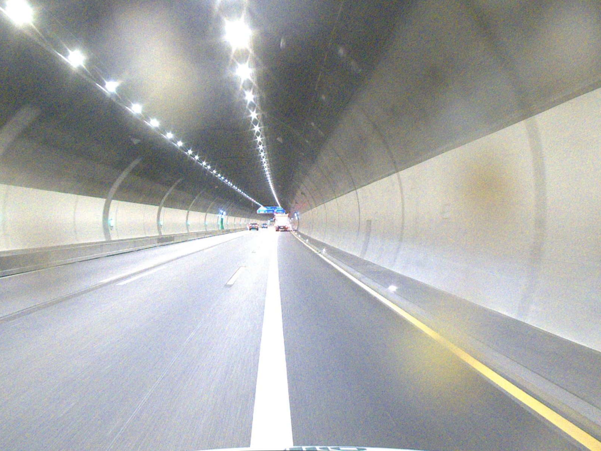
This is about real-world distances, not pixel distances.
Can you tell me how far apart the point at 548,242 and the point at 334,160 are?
74.4 feet

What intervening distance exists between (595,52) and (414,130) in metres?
8.46

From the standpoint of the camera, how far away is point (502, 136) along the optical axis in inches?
415

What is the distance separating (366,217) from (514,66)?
1815 centimetres

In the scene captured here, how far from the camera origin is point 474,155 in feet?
39.9

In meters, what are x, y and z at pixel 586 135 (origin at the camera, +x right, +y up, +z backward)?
(3.70, 1.11, -7.95)

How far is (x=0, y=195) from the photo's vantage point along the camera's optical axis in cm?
2768

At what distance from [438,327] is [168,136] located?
37.2 m

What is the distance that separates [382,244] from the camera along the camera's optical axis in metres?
22.2

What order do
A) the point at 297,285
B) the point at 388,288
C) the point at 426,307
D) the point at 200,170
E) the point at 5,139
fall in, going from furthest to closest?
the point at 200,170
the point at 5,139
the point at 297,285
the point at 388,288
the point at 426,307

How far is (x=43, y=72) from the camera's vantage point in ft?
75.4

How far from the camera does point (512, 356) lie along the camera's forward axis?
696 cm

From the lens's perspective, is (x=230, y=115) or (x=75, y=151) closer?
(x=75, y=151)

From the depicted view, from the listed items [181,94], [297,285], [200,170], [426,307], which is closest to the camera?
[426,307]

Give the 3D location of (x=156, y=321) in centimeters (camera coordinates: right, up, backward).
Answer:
(-222, -141, -929)

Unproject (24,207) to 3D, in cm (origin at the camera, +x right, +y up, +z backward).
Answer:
(-1401, 87, -3053)

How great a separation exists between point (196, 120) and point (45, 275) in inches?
1005

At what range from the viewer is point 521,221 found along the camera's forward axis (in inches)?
400

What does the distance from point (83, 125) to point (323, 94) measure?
49.1 ft

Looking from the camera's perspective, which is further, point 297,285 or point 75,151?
point 75,151

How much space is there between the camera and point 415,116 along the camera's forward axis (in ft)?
49.2

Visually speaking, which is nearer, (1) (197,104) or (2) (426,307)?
(2) (426,307)

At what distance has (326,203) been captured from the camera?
4759cm
